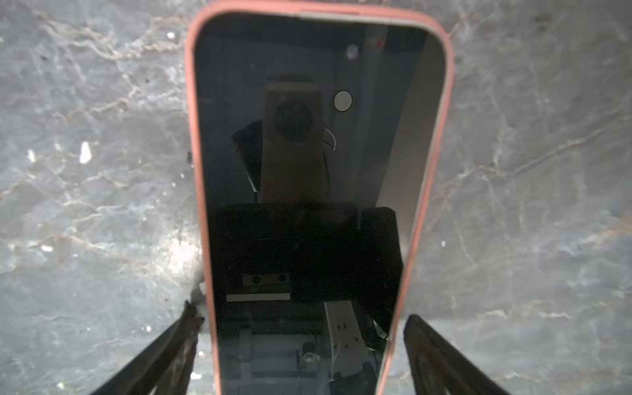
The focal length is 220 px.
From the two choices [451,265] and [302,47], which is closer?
[302,47]

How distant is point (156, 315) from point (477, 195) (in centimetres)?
14.1

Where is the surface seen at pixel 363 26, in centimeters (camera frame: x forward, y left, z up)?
(6.8, -1.9, 4.9)

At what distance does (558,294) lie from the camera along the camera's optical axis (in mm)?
103

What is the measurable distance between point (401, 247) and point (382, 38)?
7.1 centimetres

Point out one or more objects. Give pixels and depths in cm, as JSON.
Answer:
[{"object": "phone", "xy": [308, 154], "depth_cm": 7.9}]

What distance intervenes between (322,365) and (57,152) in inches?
5.17

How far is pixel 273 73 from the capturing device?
0.07 metres

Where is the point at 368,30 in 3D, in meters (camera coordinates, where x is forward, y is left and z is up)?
(0.069, -0.021, 0.049)

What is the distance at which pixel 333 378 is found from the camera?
0.11 metres

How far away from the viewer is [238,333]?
3.82 inches

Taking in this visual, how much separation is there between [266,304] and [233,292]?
1.5 cm

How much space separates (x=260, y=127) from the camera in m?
0.08

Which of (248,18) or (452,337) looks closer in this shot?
(248,18)

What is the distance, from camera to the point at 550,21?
0.07 metres

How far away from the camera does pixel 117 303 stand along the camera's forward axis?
0.09m

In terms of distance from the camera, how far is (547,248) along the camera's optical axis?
0.314 feet
